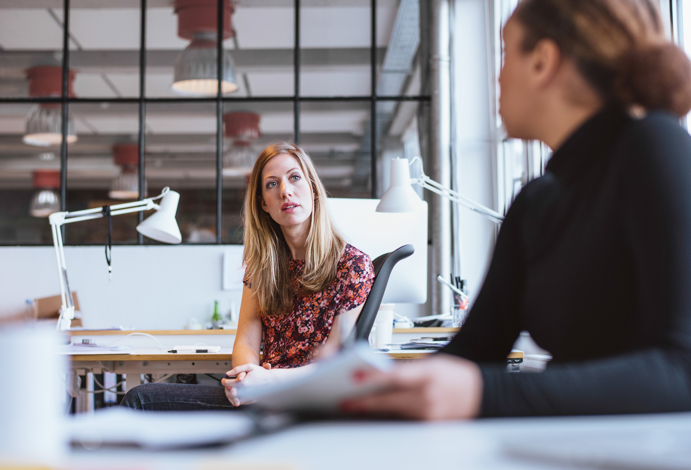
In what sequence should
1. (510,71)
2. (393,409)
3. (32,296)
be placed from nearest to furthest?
(393,409), (510,71), (32,296)

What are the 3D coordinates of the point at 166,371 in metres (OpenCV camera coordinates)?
(-0.75, 0.57, 2.46)

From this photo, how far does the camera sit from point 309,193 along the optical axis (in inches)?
89.1

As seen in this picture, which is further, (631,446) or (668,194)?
(668,194)

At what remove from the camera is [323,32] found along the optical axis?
5953 mm

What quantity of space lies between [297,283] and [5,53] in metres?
5.39

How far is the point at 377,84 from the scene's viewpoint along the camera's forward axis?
5.88m

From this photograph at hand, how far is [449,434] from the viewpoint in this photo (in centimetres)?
57

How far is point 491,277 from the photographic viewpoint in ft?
3.45

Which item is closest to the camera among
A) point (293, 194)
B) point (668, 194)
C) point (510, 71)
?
point (668, 194)

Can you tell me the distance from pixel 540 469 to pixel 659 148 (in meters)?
0.49

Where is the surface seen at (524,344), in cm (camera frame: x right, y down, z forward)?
(124, 76, 410)

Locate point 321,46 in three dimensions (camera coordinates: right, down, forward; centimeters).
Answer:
(-24, -190, 595)

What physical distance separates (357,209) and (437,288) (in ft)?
8.86

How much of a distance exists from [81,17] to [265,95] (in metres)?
1.99

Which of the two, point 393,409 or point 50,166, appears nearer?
point 393,409

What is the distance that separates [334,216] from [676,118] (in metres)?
1.91

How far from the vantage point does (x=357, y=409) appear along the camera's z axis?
24.3 inches

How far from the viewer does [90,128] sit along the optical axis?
589 cm

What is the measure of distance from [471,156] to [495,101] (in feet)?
1.78

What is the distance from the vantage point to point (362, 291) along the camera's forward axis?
2.04m

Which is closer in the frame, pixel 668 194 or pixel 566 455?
pixel 566 455

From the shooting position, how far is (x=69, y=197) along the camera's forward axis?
5.80 m
